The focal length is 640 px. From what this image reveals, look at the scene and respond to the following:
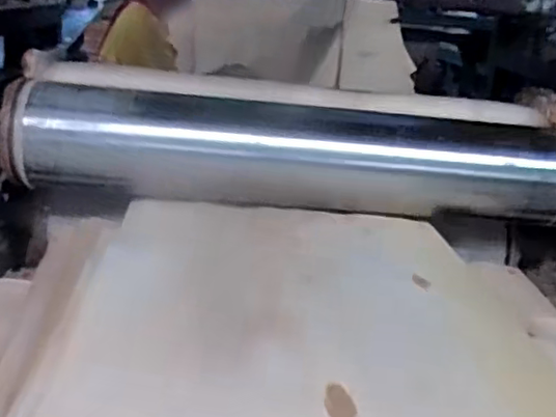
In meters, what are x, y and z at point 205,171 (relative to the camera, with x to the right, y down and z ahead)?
(-0.152, -0.078, 1.361)

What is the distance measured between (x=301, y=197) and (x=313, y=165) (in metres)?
0.075

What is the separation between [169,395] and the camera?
0.722 m

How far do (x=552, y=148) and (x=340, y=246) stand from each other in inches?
20.67

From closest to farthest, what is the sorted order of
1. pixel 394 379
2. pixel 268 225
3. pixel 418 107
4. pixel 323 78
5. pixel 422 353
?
pixel 394 379 → pixel 422 353 → pixel 268 225 → pixel 418 107 → pixel 323 78

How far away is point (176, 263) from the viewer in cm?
100.2

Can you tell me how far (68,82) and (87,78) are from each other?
3.9cm

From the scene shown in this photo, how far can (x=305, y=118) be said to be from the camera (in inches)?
53.05

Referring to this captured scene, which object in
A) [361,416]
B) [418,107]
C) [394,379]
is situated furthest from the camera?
[418,107]

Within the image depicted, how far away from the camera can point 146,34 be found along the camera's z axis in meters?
2.541

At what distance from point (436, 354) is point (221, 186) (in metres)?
0.658

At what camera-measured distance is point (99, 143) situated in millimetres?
1293

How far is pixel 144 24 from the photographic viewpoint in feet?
8.321

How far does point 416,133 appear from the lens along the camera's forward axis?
132.8cm

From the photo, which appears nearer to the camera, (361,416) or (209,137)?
(361,416)

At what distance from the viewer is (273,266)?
99.8 cm

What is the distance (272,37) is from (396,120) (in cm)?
156.6

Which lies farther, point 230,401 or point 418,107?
point 418,107

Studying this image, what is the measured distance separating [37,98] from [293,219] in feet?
1.809

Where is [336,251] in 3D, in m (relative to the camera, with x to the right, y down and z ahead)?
(0.099, 0.072, 1.081)

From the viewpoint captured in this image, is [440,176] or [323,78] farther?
[323,78]

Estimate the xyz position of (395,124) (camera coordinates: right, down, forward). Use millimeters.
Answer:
(244, -173, 1330)

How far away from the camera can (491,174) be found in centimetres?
131.8
